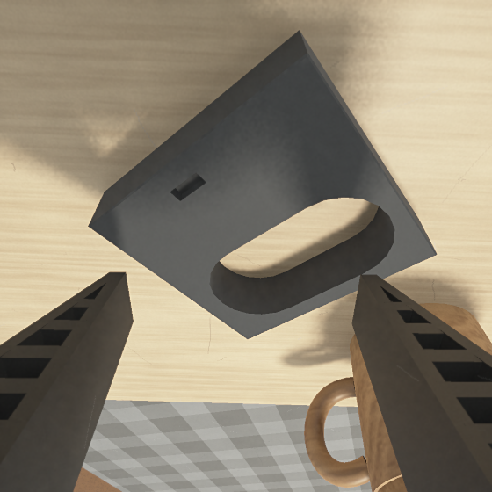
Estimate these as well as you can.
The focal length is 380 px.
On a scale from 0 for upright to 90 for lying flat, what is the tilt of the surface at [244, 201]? 90 degrees
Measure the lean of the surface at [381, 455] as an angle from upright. 1 degree
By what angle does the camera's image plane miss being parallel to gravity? 47 degrees
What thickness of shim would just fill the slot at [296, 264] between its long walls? 3.7 cm
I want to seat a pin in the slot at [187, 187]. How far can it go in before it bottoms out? 0.4 cm
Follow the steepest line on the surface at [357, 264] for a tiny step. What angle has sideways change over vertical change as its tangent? 0 degrees
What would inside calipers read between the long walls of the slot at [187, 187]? 0.4 cm
